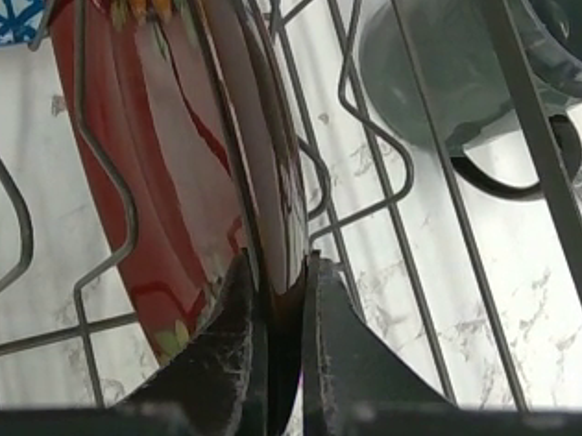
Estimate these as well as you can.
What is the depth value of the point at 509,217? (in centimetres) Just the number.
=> 37.5
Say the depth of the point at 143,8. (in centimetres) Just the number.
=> 16.1
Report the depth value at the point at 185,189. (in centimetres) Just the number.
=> 16.9
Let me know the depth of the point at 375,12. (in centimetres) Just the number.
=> 36.5
